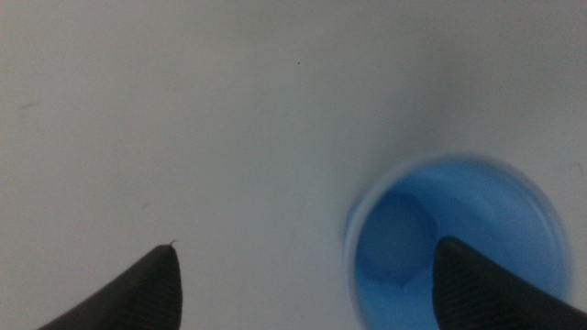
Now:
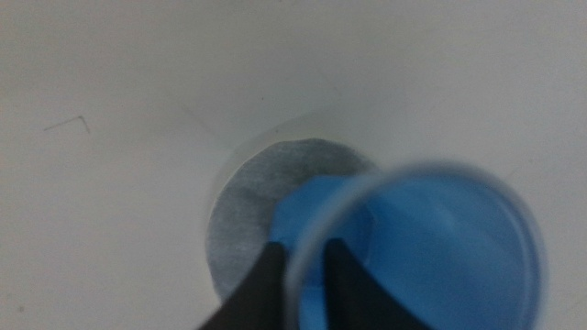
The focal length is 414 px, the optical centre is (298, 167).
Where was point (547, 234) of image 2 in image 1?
out of view
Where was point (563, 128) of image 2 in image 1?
out of view
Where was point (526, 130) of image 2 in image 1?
out of view
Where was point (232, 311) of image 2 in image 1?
on the gripper
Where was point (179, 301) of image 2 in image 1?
out of view
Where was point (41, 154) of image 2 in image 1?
[573, 194]
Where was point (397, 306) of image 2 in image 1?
on the gripper
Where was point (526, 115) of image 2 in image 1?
out of view
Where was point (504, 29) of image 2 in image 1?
out of view
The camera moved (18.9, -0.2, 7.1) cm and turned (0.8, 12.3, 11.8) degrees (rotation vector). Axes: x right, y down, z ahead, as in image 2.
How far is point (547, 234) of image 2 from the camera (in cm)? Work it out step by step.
In image 1: out of view, so can't triangulate
Depth ~ 21.2 cm
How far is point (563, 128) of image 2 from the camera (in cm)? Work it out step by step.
In image 1: out of view, so can't triangulate
Depth ~ 21.7 cm
